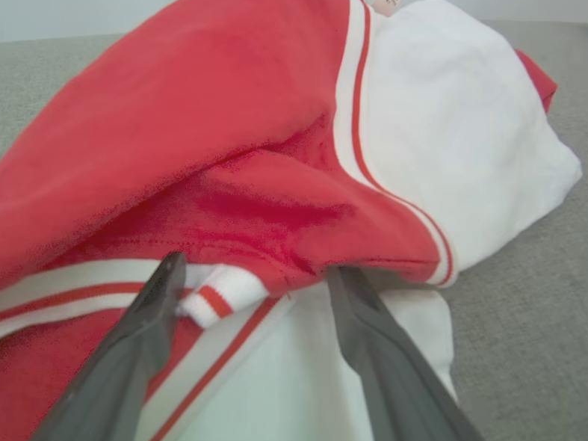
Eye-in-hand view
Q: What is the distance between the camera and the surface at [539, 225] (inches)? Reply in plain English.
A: The range from the camera to the surface at [539, 225] is 6.3 inches.
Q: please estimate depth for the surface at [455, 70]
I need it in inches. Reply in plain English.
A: By my estimate, the surface at [455, 70] is 6.4 inches from the camera.
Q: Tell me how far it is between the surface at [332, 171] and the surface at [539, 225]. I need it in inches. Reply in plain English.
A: The segment joining the surface at [332, 171] and the surface at [539, 225] has a length of 3.7 inches.
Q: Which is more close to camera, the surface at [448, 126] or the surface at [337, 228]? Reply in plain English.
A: Comparing how far the surface at [448, 126] and the surface at [337, 228] are from the camera, the nearer is the surface at [337, 228].
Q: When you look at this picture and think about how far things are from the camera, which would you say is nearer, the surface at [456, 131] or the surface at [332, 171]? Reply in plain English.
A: Between the surface at [456, 131] and the surface at [332, 171], the one closer to the camera is the surface at [332, 171].
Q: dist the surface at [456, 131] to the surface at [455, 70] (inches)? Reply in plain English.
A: A string stretched from the surface at [456, 131] to the surface at [455, 70] would measure 1.2 inches.
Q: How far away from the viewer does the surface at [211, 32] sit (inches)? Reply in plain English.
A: Looking through the camera, the surface at [211, 32] is about 4.7 inches away.
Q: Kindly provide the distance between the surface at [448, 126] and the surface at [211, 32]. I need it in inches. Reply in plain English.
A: Measured point to point, the surface at [448, 126] and the surface at [211, 32] are 3.8 inches apart.
